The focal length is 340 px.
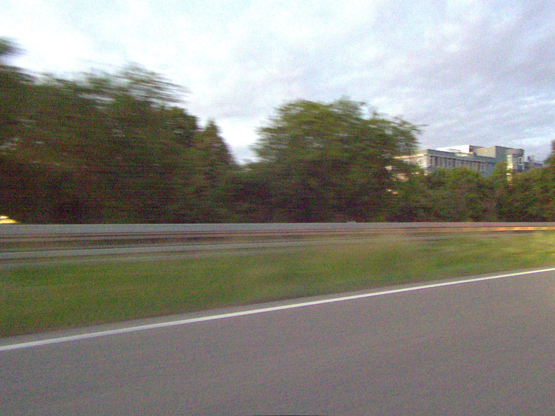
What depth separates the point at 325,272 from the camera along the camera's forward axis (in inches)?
286

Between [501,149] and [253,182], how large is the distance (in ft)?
242

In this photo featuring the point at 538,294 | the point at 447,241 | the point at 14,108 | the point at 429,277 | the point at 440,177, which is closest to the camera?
the point at 538,294

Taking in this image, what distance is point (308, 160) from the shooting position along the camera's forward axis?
22566 millimetres

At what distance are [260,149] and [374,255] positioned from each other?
21.2 m

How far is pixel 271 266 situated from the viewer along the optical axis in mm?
7063

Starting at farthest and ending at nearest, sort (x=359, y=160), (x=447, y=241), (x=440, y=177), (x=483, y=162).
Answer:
(x=483, y=162) → (x=440, y=177) → (x=359, y=160) → (x=447, y=241)

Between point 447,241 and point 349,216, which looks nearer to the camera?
point 447,241

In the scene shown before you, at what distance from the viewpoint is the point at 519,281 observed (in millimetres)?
7268

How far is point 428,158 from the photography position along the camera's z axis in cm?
6551

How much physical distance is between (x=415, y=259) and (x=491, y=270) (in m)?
2.00

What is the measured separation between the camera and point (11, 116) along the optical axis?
18248 mm

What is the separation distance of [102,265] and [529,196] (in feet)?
231

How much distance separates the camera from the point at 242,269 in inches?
275

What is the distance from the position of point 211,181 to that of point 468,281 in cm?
2624

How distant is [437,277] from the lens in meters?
7.52

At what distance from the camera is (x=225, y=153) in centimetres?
3189

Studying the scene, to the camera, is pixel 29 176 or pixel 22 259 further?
pixel 29 176

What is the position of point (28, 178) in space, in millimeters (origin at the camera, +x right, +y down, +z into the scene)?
(-12046, -1358, 17004)

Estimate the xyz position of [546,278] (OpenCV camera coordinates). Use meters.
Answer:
(6.13, 1.53, 7.56)

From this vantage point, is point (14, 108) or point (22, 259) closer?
point (22, 259)

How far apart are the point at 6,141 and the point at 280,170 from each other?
14393 millimetres

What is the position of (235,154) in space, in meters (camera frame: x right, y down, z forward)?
(-4.11, -5.07, 33.54)
